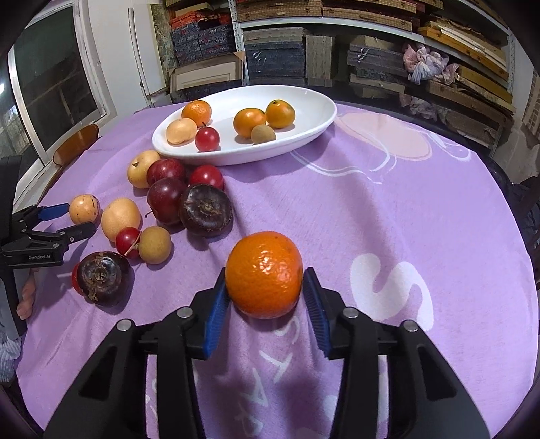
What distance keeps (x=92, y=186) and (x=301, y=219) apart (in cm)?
32.4

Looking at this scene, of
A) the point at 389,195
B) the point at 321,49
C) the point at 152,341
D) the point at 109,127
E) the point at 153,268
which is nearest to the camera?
the point at 152,341

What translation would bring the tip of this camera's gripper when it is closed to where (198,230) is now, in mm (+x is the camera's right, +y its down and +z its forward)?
(-49, -31, 11)

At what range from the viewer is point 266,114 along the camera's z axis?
23.6 cm

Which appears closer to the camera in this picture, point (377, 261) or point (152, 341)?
point (152, 341)

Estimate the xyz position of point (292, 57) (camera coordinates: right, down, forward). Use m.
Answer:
(0.166, -1.053, 1.012)

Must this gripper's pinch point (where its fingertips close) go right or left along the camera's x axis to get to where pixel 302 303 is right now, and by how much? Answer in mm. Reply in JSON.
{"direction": "right", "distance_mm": 21}

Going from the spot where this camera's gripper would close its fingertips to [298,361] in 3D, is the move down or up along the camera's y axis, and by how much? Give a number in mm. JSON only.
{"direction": "down", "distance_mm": 43}

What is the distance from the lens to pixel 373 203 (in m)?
0.153

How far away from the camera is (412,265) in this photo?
0.117m

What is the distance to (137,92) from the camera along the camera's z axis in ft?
3.597

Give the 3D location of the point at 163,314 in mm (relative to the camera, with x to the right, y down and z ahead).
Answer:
(-72, 64, 121)

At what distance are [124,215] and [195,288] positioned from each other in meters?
0.097

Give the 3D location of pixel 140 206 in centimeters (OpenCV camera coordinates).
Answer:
(-13.9, -1.8, 19.9)

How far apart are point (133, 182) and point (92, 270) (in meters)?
0.119

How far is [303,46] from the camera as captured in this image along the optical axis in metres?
0.931

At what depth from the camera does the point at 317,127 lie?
189 mm

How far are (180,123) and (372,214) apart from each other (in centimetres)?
25.9

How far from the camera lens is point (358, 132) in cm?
25.1

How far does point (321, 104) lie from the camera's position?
0.865 feet

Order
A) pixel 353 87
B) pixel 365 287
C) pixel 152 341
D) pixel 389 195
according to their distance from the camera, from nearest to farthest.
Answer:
pixel 152 341 → pixel 365 287 → pixel 389 195 → pixel 353 87

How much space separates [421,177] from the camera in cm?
18.7

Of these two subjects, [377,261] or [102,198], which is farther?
[102,198]

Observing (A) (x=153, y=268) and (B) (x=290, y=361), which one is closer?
(B) (x=290, y=361)

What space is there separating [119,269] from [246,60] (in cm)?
146.1

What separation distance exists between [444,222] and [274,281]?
0.579 feet

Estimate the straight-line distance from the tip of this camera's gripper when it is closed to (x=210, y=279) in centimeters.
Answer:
4.1
